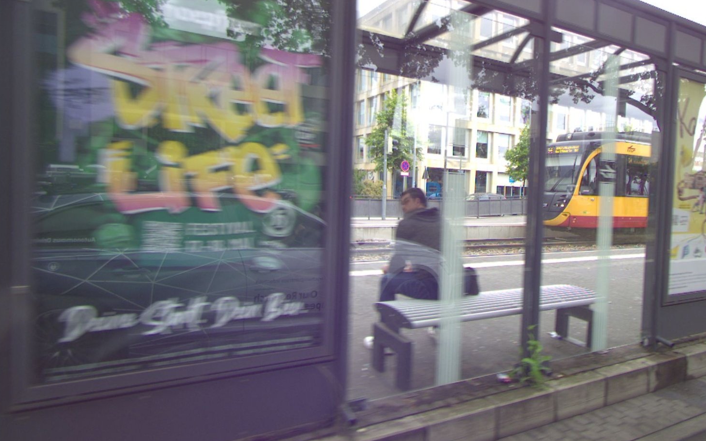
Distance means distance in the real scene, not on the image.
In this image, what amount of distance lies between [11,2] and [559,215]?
1535cm

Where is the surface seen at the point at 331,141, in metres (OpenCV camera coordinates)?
(-0.10, -0.36, 2.27)

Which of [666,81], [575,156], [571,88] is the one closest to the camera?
[666,81]

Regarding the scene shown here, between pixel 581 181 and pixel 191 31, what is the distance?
53.3ft

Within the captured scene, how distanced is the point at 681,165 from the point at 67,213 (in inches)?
167

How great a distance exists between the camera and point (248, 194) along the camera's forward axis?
2.20 m

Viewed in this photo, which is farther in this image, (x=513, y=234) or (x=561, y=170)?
(x=561, y=170)

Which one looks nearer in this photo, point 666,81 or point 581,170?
point 666,81

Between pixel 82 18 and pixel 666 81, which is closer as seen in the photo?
pixel 82 18

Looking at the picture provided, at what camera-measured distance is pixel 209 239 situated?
84.1 inches

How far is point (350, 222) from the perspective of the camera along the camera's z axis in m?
2.42

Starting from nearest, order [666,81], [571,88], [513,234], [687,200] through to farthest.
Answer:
[666,81]
[687,200]
[571,88]
[513,234]

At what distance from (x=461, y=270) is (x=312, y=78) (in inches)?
56.9

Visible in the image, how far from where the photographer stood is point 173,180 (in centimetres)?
208

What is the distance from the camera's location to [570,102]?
558cm

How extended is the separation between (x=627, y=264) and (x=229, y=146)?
750 centimetres

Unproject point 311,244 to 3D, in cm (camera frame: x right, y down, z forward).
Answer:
(-20, 11, 233)

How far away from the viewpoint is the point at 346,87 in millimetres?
2324

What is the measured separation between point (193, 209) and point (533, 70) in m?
2.20

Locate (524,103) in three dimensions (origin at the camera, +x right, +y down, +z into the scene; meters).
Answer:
(1.11, -0.72, 2.94)

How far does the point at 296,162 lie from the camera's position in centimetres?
227

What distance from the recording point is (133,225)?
2.01 metres

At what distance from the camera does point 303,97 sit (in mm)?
2253
